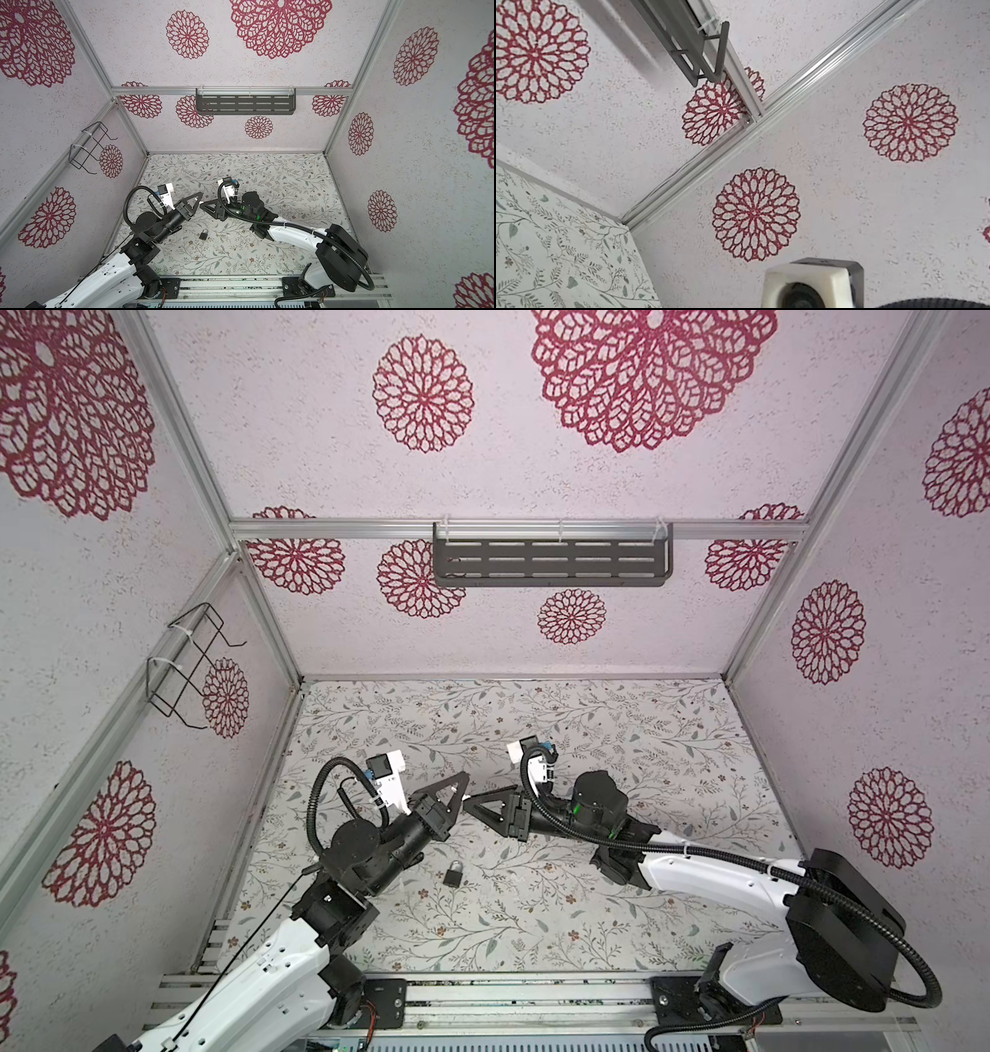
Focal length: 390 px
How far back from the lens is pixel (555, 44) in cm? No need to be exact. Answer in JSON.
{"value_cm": 60}

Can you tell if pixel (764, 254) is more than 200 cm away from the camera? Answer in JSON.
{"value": false}

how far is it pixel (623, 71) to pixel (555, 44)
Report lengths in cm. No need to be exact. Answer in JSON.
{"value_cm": 13}

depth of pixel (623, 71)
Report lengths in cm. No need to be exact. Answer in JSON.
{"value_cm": 70}

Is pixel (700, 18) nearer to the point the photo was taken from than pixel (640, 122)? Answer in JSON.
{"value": true}

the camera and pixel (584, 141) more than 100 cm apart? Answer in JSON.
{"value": false}

